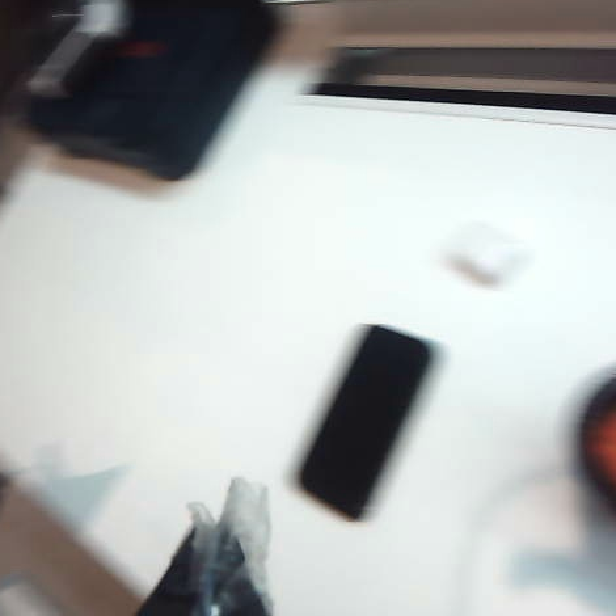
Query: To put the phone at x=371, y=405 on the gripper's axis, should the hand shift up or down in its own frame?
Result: down
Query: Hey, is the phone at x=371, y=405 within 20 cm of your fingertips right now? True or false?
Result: false
